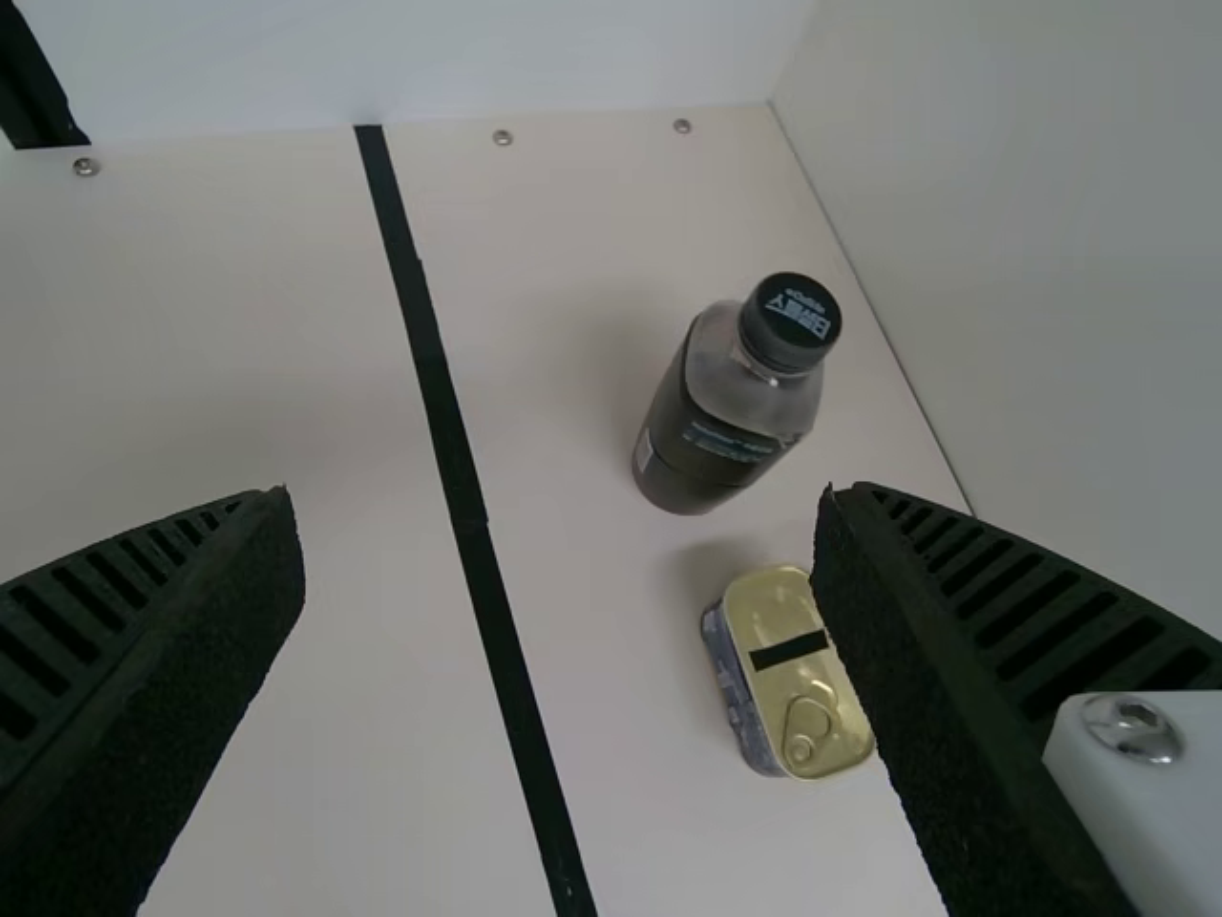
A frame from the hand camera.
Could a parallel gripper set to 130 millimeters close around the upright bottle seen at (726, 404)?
yep

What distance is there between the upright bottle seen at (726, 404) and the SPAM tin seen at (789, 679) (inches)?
5.5

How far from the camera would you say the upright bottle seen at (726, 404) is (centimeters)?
32.8

